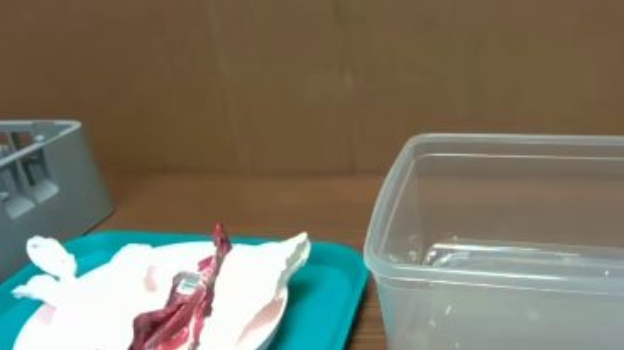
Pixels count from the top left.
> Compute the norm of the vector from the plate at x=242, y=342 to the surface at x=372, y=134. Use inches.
12.4 inches
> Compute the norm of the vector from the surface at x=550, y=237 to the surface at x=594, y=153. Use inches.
3.1 inches
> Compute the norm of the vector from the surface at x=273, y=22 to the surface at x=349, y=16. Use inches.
3.3 inches
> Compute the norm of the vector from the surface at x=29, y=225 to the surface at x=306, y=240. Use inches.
10.8 inches
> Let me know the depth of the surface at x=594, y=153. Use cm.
38.5 centimetres
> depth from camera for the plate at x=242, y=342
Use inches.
15.0 inches
